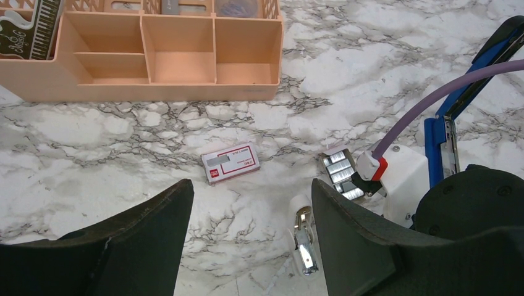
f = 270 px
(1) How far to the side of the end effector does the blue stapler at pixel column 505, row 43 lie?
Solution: 11.5 inches right.
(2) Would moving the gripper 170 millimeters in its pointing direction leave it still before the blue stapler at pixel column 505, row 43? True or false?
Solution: True
